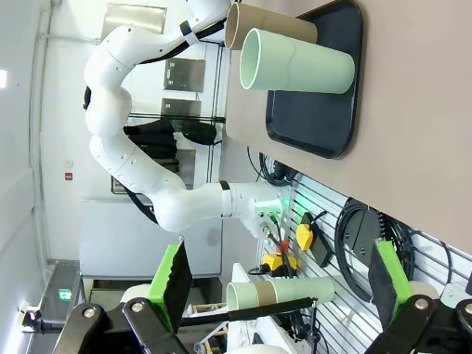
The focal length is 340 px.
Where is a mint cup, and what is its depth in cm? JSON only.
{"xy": [279, 62], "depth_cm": 43.5}
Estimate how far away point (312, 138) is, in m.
0.612
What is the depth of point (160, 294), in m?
0.103
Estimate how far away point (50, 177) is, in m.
3.750
